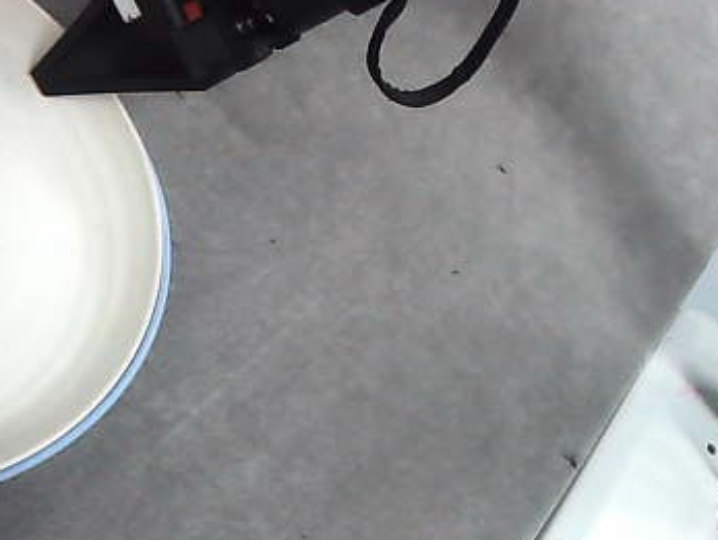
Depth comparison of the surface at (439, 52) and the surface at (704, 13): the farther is the surface at (704, 13).
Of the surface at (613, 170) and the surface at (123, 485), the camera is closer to the surface at (123, 485).
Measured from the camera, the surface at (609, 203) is 22 inches away.
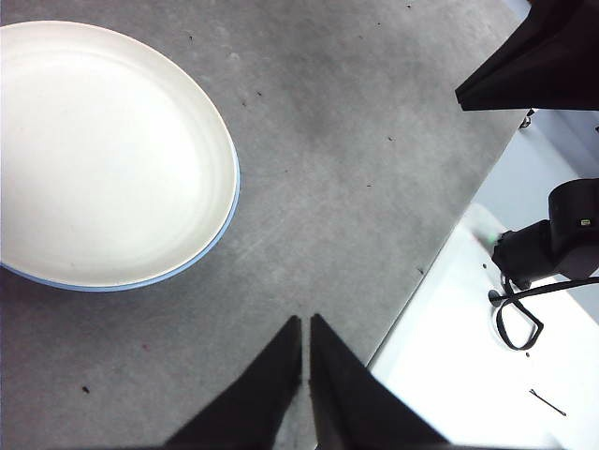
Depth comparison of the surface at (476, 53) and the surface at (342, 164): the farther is the surface at (476, 53).
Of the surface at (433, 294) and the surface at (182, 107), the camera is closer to the surface at (182, 107).
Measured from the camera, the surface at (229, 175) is 12 inches away.
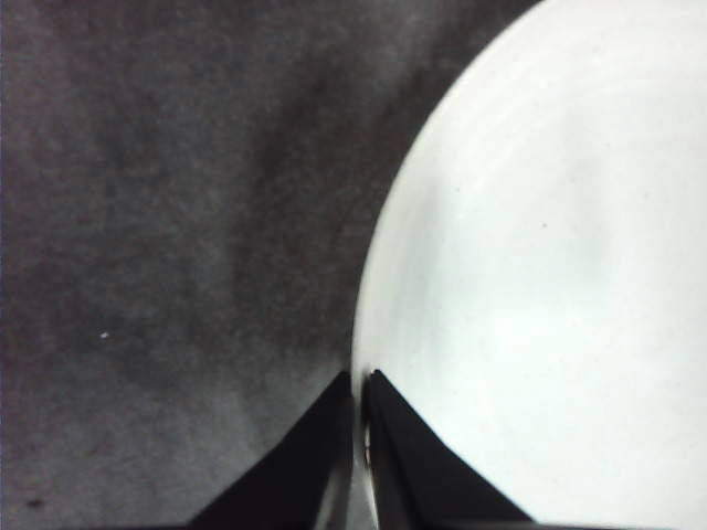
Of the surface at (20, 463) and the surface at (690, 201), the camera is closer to the surface at (20, 463).
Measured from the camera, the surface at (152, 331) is 5 inches away.
